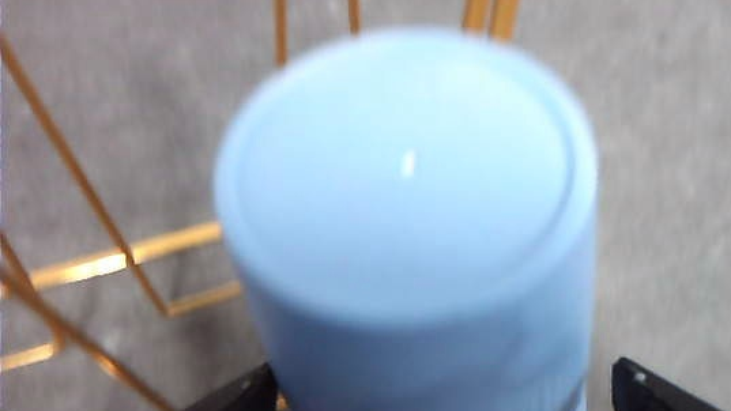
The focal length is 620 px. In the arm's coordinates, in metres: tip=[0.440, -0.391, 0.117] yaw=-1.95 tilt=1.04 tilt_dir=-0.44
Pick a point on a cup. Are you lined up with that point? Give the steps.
Cup: at (409, 271)
Where the gripper would land if it went straight down: (445, 381)
Error right in the image ≈ -0.009 m
Error up in the image ≈ -0.011 m, ignoring height (the point only appears above the landing spot because of the viewpoint)
Image right, in the arm's axes = (cos(yaw), sin(yaw)) = (cos(-1.95), sin(-1.95)) = (-0.370, -0.929)
Image up, in the arm's axes = (-sin(yaw), cos(yaw)) = (0.929, -0.370)
Move = error right × image right + error up × image up = -0.009 × (-0.370, -0.929) + (-0.011) × (0.929, -0.370) = (-0.007, 0.012) m
New position = tip + move = (0.440, -0.391) + (-0.007, 0.012) = (0.433, -0.379) m
Length of the move = √((-0.007)² + 0.012²) = 0.014 m
Lined up (within 0.02 m)? 0.014 < 0.02, so yes
